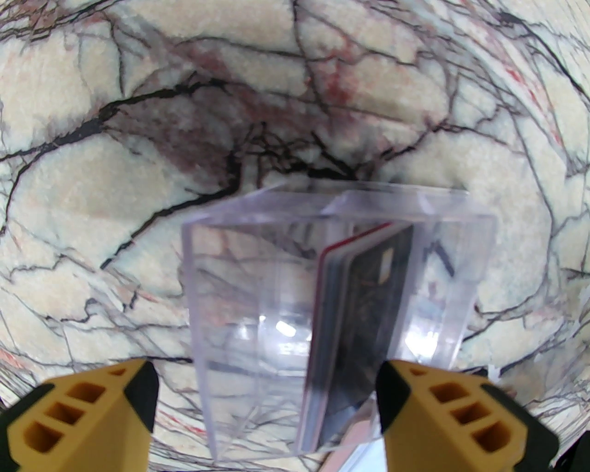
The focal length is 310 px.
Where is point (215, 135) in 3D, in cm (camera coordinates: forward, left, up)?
(12.7, 2.3, 3.9)

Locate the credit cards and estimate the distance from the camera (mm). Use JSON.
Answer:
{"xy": [359, 322], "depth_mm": 87}

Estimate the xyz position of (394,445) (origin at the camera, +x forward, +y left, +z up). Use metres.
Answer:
(0.070, -0.039, -0.068)

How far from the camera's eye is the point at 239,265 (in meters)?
0.141

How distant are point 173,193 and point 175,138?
25 mm

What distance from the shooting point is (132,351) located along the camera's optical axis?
0.159 m

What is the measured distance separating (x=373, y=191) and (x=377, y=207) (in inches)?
0.93

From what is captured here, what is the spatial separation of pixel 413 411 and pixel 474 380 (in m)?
0.020

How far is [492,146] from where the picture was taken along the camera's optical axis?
0.118m

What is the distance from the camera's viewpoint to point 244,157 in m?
0.128

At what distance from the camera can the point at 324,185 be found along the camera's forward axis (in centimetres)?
13.0

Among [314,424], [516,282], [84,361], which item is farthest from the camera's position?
[84,361]

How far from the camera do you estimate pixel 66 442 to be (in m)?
0.040

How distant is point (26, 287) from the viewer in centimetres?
15.6

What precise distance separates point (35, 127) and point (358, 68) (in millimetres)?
173

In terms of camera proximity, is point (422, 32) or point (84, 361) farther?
point (84, 361)

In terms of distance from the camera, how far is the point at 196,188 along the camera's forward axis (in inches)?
5.23

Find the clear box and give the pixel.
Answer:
(239, 285)

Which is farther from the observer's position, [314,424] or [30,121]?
[30,121]
